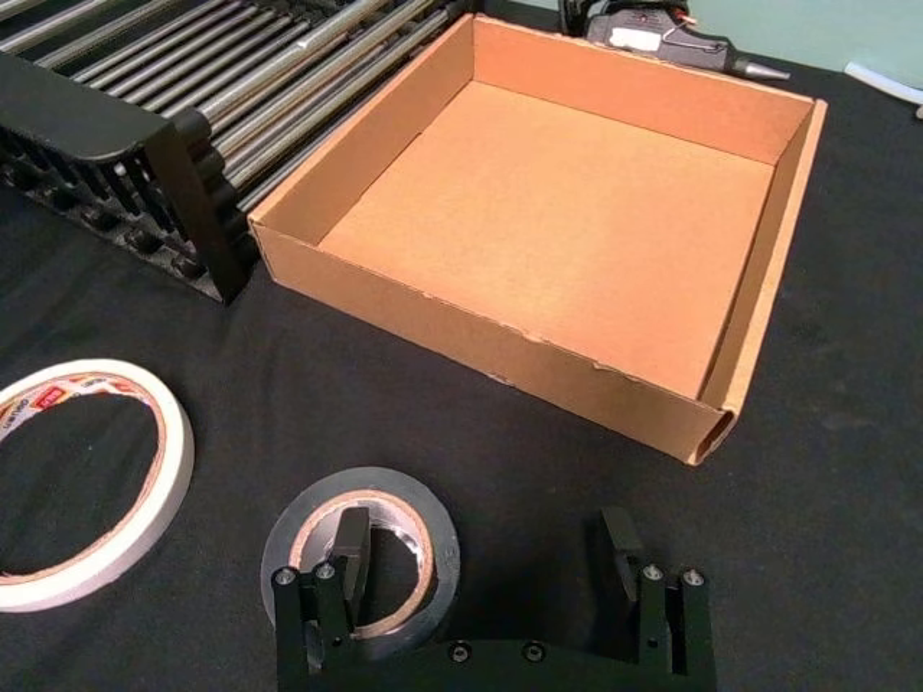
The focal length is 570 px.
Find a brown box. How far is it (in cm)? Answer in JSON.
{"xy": [563, 212], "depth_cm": 28.9}
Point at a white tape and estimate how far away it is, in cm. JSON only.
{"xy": [97, 565], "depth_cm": 18.4}
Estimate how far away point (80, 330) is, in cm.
25.3
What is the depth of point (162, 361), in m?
0.242
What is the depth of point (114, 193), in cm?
26.4
